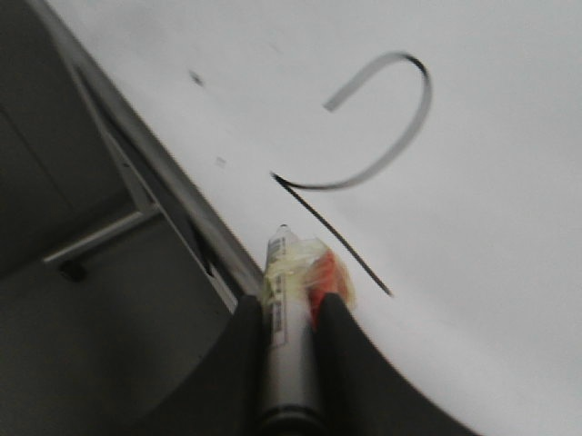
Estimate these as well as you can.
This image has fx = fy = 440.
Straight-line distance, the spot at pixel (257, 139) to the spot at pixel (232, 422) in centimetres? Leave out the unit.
24.8
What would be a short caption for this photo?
Gripper over a marked white surface
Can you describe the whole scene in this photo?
A dark gripper holds a slim, pale, pen-like object over a white surface with dark curved and straight strokes on it. A reddish patch shows beside the held object. To the left, past the edge of the white surface, is a dark grey area with a blurry metal-looking bar.
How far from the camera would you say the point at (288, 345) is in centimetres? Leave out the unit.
9.5
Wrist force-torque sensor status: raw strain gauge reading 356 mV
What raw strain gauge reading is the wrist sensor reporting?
356 mV
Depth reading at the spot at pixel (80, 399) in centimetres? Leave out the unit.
111.7
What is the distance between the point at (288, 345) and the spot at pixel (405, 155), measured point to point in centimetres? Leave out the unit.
16.3
